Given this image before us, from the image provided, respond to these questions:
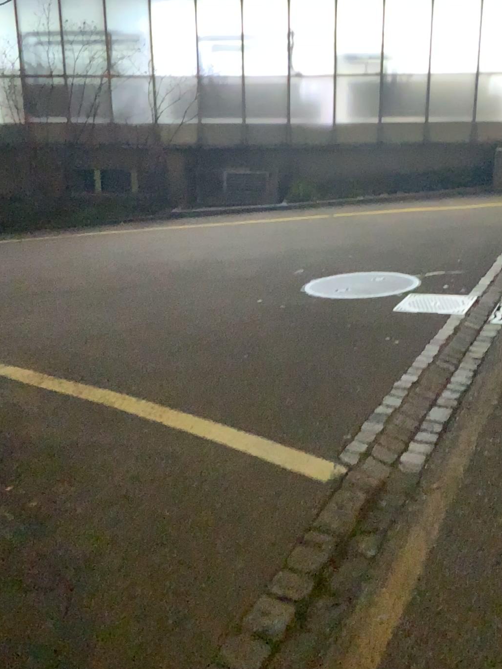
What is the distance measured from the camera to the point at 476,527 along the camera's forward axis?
2813mm

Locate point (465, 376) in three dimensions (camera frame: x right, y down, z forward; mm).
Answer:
(1171, 228, 4275)

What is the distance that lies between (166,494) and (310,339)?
6.81 ft

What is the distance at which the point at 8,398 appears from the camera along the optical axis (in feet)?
13.8

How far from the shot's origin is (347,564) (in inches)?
104

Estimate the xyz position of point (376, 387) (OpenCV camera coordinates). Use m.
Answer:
(0.66, 0.28, 4.12)

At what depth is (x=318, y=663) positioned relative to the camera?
220cm

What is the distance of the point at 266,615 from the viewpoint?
2.38m

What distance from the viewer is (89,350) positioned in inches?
194

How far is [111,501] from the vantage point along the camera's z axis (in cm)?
301

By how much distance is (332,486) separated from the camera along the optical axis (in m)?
3.11

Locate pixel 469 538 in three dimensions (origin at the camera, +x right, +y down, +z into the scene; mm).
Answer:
(757, 706, 2748)

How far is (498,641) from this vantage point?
2.24 m

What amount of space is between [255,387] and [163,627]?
6.51 feet
